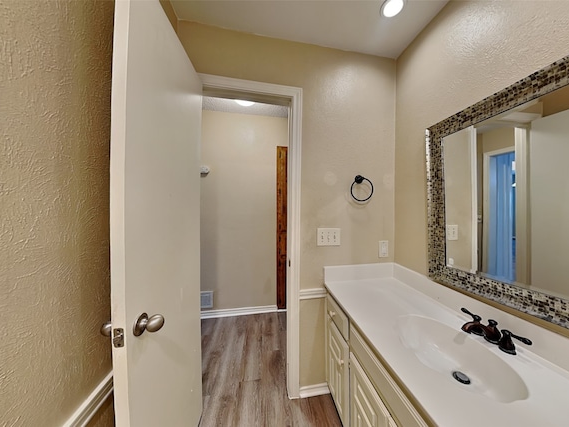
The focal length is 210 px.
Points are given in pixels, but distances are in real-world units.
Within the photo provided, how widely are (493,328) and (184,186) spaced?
1481 millimetres

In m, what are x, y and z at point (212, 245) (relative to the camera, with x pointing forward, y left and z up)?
(2.63, 0.85, -0.39)

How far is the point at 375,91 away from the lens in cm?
152

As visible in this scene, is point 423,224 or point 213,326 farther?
point 213,326

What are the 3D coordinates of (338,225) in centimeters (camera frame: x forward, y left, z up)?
(150, -39, -9)

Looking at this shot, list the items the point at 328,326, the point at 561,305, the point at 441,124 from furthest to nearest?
the point at 328,326 → the point at 441,124 → the point at 561,305

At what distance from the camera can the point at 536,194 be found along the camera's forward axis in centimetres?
74

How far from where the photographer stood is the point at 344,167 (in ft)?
4.89

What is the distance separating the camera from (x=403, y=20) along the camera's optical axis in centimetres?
123

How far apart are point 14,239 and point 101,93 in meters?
0.54

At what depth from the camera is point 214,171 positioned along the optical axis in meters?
2.61

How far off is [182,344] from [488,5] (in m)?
2.13

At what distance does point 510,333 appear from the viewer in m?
0.76

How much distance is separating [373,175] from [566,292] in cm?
106

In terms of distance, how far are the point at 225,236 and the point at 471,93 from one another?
2487 millimetres

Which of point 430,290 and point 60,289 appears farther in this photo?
point 430,290

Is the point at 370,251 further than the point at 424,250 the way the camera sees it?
Yes

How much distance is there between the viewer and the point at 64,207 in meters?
0.63

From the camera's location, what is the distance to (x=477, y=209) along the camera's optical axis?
0.98 metres

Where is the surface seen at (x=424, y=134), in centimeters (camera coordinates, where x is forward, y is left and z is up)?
(128, -88, 49)

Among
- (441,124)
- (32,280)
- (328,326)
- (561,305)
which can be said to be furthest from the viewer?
(328,326)

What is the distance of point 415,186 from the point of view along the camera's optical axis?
4.45ft

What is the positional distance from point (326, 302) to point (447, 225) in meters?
0.89
